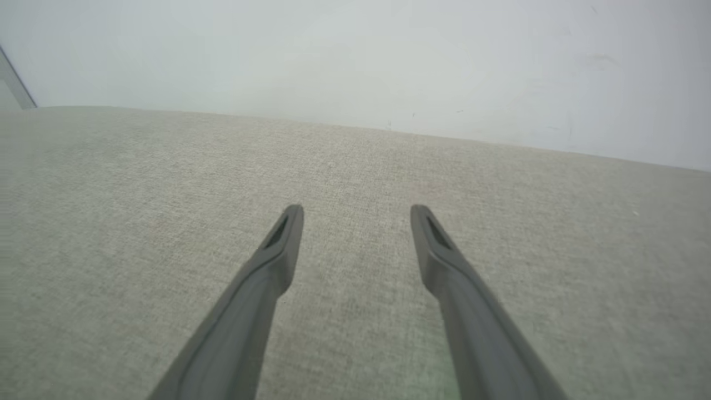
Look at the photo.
The surface at column 508, row 91 or the surface at column 220, row 144: which one is farther away from the camera?

That's the surface at column 508, row 91.

Depth check: is the surface at column 609, row 119 in front of the surface at column 302, row 295 from the camera's point of view? Reply YES or NO.

NO.

Let me know the depth of the pale wall at pixel column 355, row 55. Use m.

Around 0.419 meters.

Determine whether the surface at column 231, row 221 is located at a distance greater than 0.08 meters from the camera. Reply YES or NO.

YES.

